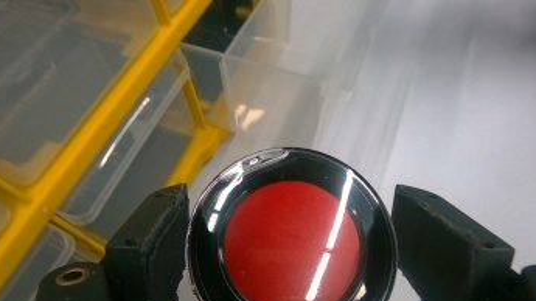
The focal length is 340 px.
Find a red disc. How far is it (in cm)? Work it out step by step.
Position in the image: (291, 236)
Edges: (224, 249), (359, 249)
Apparent size = 359 − 224 = 135 px
True size ≈ 3.4 cm
Depth = focal length × true size / apparent size = 340 × 3.4 / 135 = 8.6 cm
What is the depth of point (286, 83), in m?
0.20
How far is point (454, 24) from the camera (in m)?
0.35
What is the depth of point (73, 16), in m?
0.14
